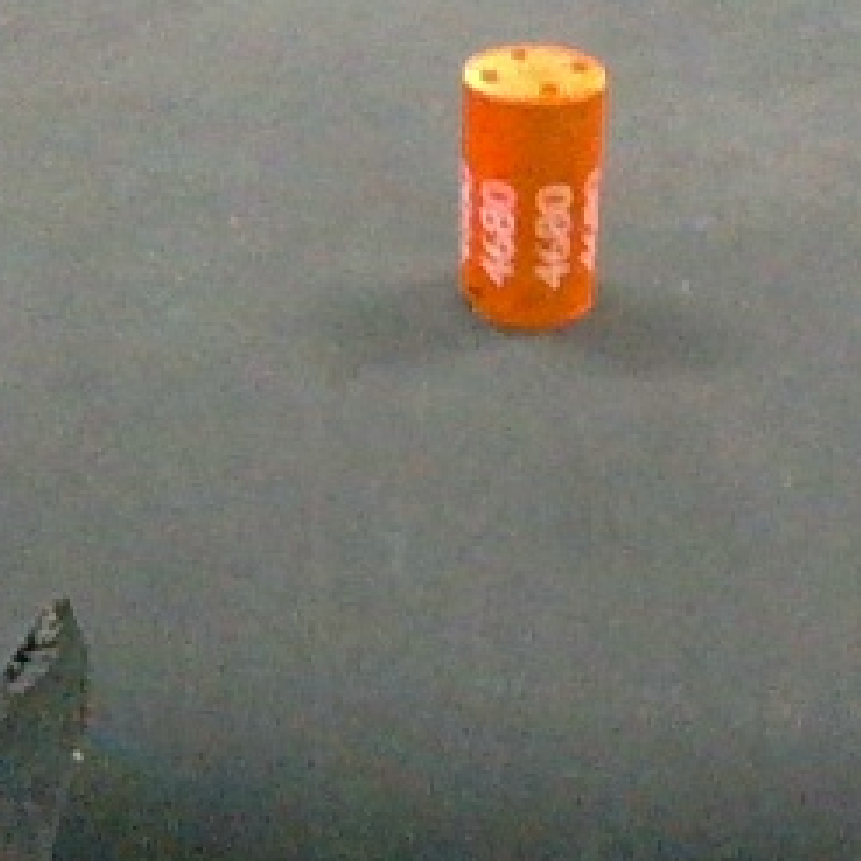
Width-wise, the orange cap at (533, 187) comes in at 4 cm.
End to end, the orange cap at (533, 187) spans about 9 cm.
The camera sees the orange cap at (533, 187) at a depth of 44 cm.
